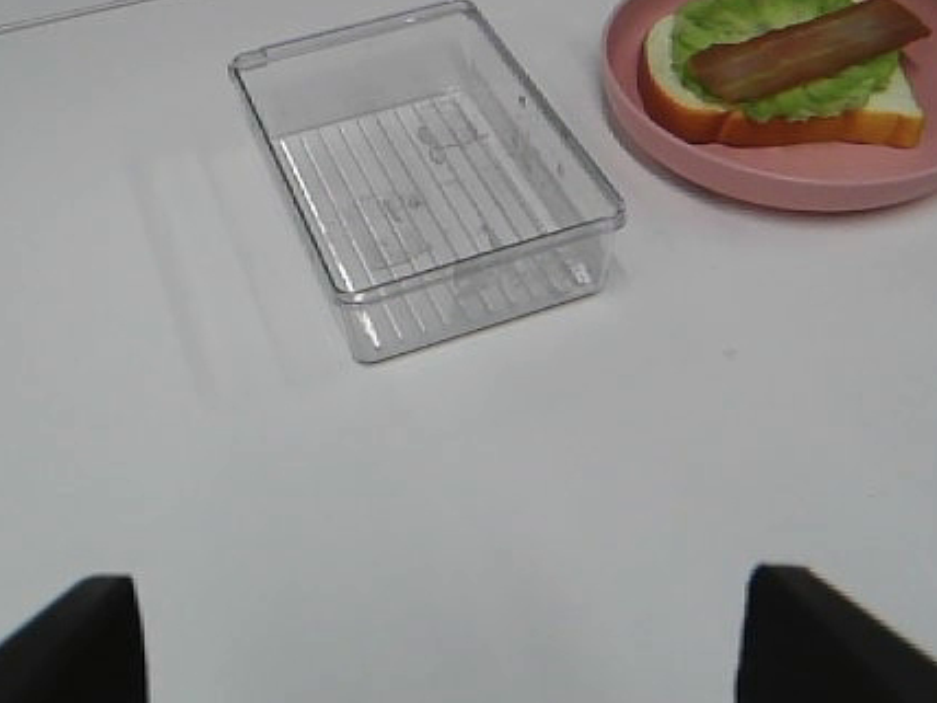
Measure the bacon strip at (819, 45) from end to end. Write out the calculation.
True size ≈ 12.1 cm
Edge pixels: (701, 82), (916, 16)
Apparent size = sqrt((916 - 701)^2 + (82 - 16)^2) = 225 px
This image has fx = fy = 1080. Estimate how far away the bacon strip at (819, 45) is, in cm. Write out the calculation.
Distance from the camera = focal length * true size / apparent size = 1080 * 12.1 / 225 = 58.1 cm
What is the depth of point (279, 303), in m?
0.50
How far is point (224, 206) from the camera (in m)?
0.55
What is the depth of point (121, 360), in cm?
48.2
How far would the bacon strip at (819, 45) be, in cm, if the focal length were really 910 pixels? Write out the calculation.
Distance from the camera = focal length * true size / apparent size = 910 * 12.1 / 225 = 48.9 cm
